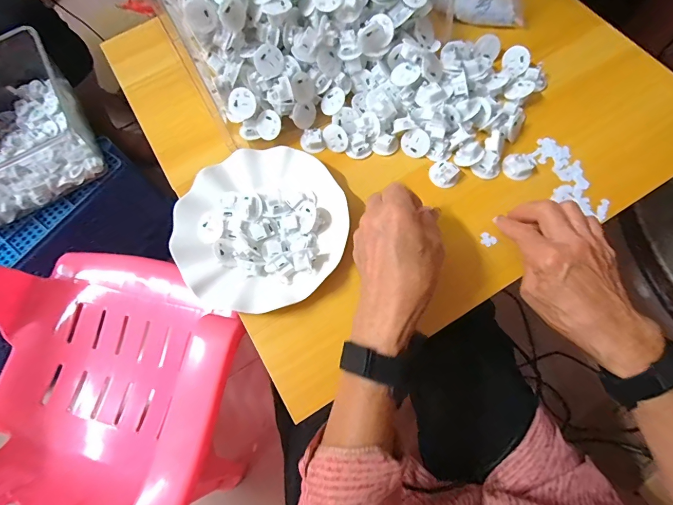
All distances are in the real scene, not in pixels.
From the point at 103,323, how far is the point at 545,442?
683mm

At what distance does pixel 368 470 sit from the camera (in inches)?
10.16

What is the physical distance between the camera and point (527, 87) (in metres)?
0.434

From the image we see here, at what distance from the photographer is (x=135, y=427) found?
59.5 centimetres

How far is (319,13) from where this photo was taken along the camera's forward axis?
401mm

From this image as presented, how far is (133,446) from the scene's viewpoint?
1.879ft

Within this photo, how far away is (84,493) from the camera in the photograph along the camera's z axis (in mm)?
508

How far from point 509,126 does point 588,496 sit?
399 millimetres

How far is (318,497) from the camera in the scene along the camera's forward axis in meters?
0.263

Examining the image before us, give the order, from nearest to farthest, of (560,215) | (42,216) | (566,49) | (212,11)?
(560,215), (212,11), (566,49), (42,216)

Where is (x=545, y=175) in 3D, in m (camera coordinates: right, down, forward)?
(0.236, -0.087, 0.416)

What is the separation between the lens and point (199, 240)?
0.387m

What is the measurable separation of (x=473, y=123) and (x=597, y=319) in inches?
9.74

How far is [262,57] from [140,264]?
473 millimetres

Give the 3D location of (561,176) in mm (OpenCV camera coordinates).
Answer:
(251, -85, 411)

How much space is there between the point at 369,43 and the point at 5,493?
2.440 feet

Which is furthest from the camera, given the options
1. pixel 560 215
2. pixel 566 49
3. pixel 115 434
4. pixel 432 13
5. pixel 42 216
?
pixel 42 216

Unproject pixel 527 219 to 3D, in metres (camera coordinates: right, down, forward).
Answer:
(0.188, -0.032, 0.362)

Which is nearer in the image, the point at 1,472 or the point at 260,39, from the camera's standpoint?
the point at 260,39

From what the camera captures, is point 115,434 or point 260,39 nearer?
point 260,39

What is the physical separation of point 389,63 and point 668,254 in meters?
0.870

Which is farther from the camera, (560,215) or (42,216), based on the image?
(42,216)

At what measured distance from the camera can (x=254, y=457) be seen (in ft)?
2.781
